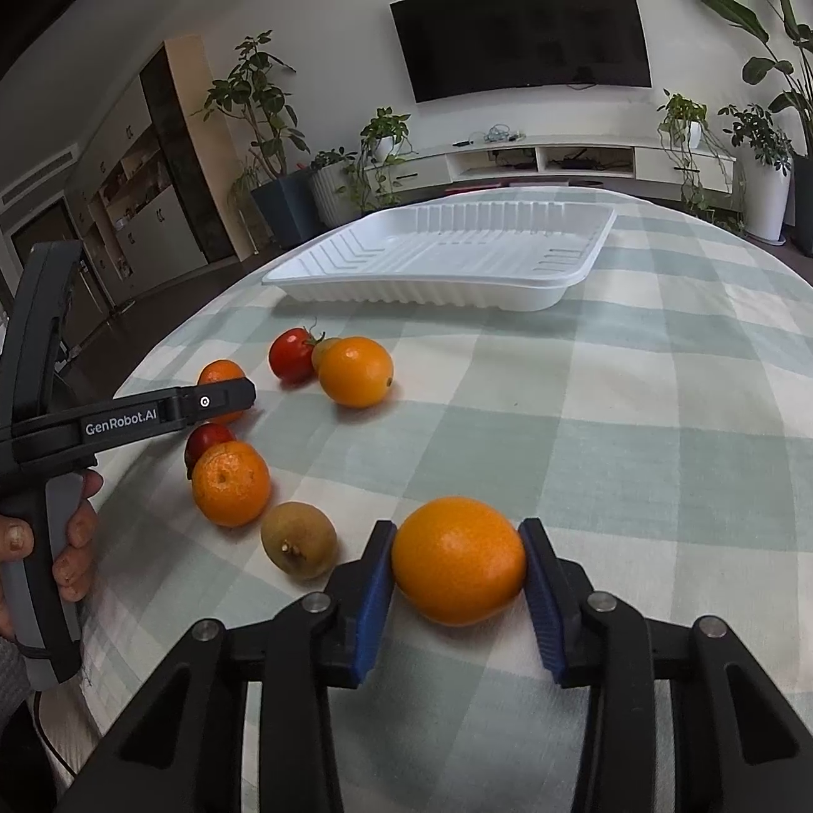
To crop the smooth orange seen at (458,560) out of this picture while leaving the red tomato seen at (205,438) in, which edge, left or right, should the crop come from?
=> Right
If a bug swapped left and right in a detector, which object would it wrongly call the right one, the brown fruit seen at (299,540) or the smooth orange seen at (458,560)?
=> The brown fruit
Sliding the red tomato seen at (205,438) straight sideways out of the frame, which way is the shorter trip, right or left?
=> Left
